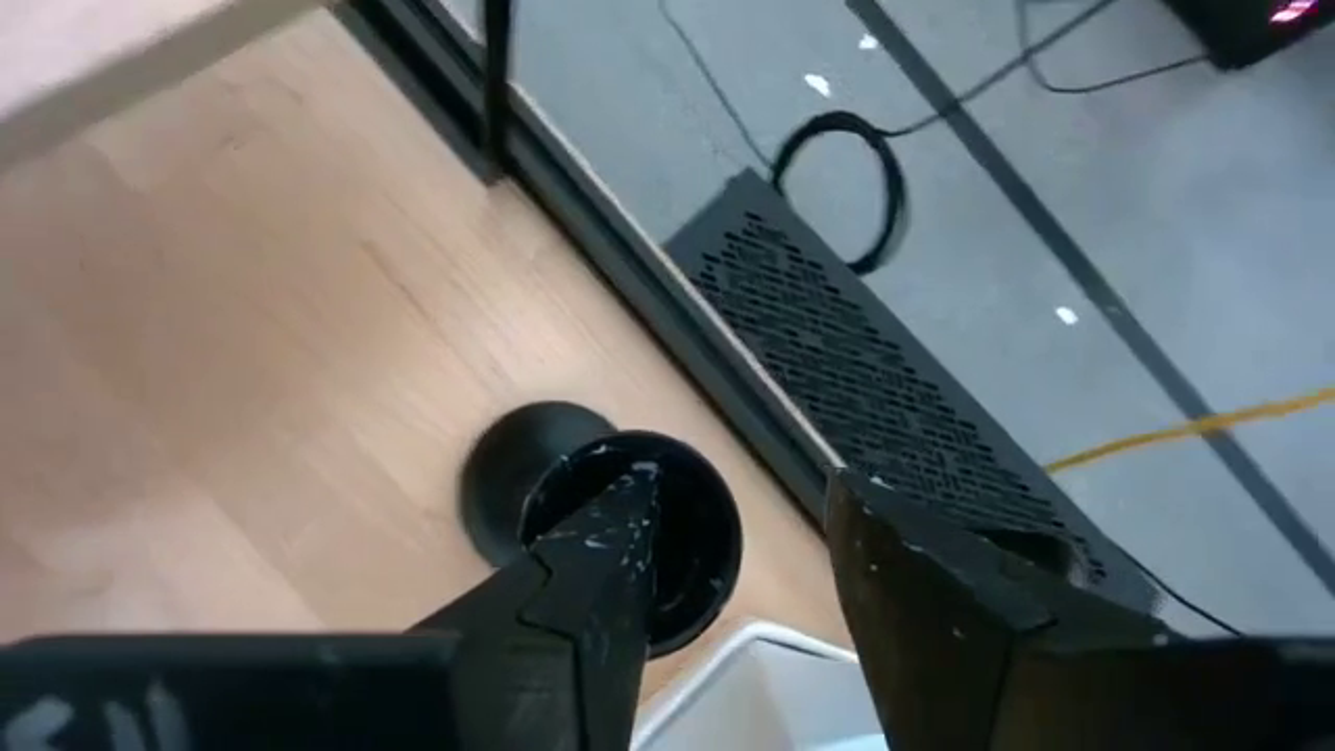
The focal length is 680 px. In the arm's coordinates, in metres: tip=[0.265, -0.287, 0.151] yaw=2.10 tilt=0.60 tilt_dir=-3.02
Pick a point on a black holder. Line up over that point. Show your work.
Black holder: at (697, 539)
Spot straight below the gripper: (737, 496)
Gap right in the image ≈ -0.008 m
Gap up in the image ≈ -0.007 m
Image right, in the arm's axes = (cos(yaw), sin(yaw)) = (cos(2.10), sin(2.10)) = (-0.505, 0.863)
Image up, in the arm's axes = (-sin(yaw), cos(yaw)) = (-0.863, -0.505)
Move = gap right × image right + gap up × image up = -0.008 × (-0.505, 0.863) + (-0.007) × (-0.863, -0.505) = (0.010, -0.003) m
Target = tip + move = (0.265, -0.287) + (0.010, -0.003) = (0.275, -0.290) m
Distance to move = √(0.010² + (-0.003)²) = 0.010 m
Lined up before moving (within 0.02 m)? 0.010 < 0.02, so yes
